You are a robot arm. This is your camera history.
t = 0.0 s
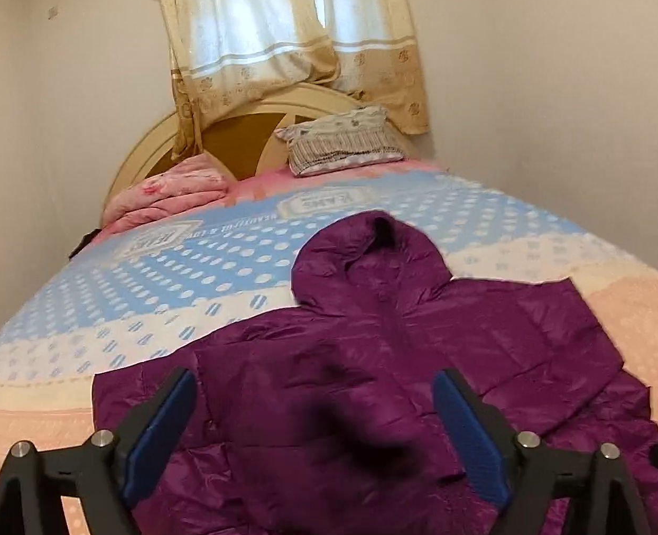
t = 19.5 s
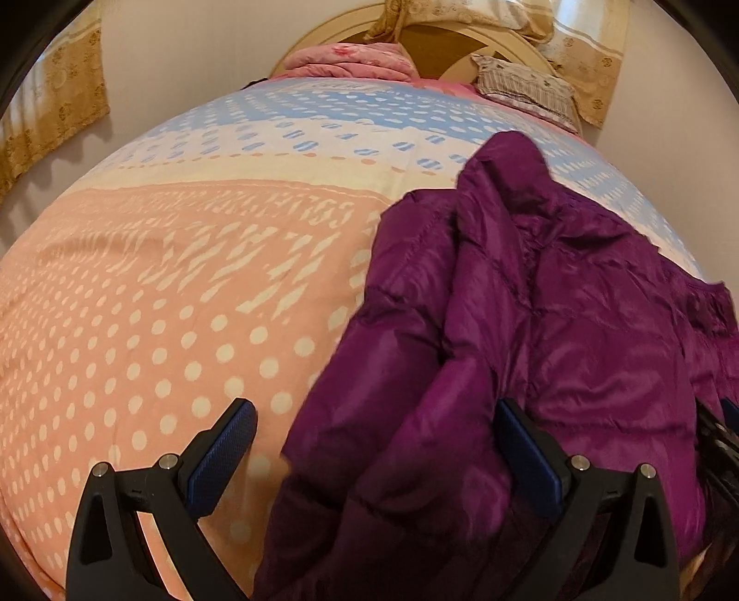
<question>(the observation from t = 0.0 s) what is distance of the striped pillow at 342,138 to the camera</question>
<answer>~4.9 ft</answer>
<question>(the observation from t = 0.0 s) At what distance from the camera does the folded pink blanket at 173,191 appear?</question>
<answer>~4.1 ft</answer>
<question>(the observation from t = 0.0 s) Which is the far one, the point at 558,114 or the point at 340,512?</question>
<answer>The point at 558,114</answer>
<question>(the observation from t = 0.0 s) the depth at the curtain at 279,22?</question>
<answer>~4.4 ft</answer>
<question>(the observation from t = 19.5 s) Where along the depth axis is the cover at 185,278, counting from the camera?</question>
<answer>~0.5 ft</answer>
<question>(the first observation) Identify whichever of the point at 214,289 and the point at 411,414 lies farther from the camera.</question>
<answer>The point at 214,289</answer>
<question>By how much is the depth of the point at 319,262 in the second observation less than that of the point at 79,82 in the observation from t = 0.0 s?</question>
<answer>3.7 ft</answer>
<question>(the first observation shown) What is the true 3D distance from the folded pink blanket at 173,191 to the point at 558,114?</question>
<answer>~6.2 ft</answer>
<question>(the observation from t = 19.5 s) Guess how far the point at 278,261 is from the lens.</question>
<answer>~0.5 ft</answer>
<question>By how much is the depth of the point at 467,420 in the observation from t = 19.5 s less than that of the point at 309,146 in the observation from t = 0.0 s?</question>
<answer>4.6 ft</answer>
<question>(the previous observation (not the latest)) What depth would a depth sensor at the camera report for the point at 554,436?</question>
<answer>~0.6 ft</answer>
